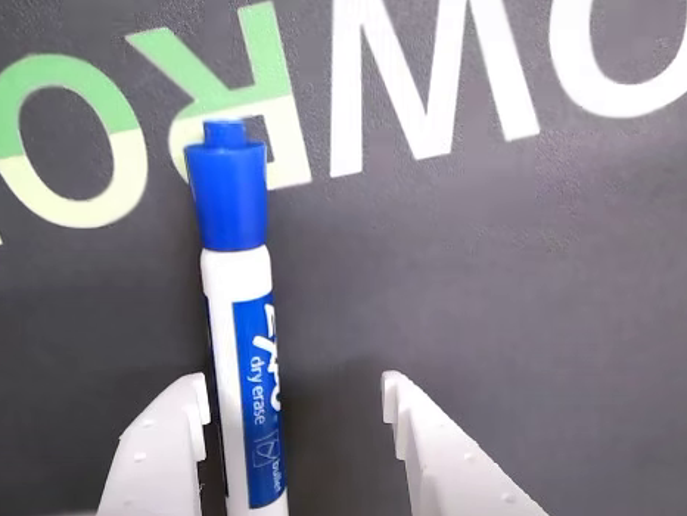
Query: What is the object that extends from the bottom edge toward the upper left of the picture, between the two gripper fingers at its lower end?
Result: A dry erase marker
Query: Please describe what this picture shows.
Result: A white and blue dry erase marker lies on a dark surface printed with large upside-down letters, with the two white fingers of a gripper on either side of its lower end.
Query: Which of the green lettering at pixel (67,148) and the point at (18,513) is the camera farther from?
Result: The point at (18,513).
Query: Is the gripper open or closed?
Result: The gripper is open.
